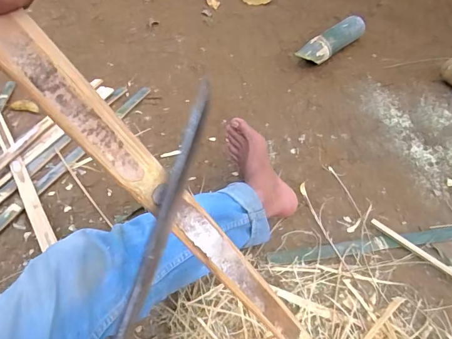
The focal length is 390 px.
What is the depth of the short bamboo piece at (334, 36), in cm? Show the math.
Edge pixels: (304, 59), (363, 19)
True size ~ 22.4 cm
Apparent size = sqrt((363 - 304)**2 + (59 - 19)**2) = 71 px
Distance from the camera = focal length * true size / apparent size = 390 * 22.4 / 71 = 123.0 cm
